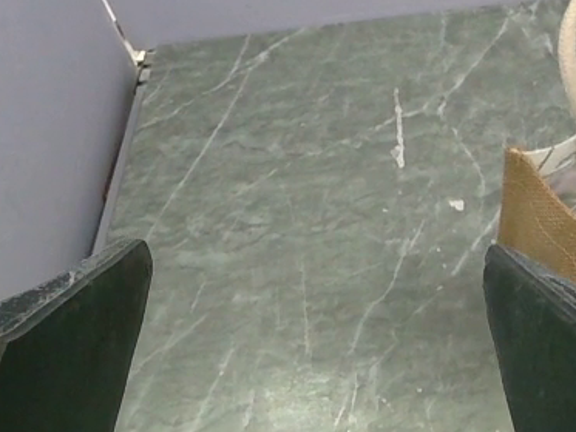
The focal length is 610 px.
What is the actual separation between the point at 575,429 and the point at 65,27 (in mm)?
603

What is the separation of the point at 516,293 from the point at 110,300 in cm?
8.3

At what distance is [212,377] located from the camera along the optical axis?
0.48 m

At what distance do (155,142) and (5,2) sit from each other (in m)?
0.19

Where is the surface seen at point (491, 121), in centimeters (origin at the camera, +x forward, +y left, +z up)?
(56.5, -19.5, 9.1)

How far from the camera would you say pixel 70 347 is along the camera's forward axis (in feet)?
0.35

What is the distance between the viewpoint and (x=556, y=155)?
35.3 cm

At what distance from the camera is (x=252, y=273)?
0.52 m

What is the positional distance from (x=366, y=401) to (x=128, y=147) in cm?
36.4

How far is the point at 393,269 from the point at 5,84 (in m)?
0.35

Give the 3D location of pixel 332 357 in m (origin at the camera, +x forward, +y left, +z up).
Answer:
(0.466, -0.035, -0.107)

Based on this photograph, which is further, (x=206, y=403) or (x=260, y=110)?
(x=260, y=110)

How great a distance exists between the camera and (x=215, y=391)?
0.47 metres

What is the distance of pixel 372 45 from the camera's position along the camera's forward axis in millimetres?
657

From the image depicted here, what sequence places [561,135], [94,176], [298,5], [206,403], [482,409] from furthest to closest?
[298,5] > [94,176] > [561,135] > [206,403] > [482,409]

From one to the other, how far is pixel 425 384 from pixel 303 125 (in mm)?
285

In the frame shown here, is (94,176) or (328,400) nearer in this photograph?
(328,400)

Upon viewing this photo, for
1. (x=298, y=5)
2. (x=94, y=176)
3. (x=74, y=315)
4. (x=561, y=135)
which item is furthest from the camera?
(x=298, y=5)

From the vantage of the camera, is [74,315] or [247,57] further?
[247,57]

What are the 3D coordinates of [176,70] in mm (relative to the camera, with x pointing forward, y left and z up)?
(696, 128, 168)

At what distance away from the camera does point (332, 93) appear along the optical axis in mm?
627

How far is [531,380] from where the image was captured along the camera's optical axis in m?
0.12

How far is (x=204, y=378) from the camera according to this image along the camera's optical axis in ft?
1.57
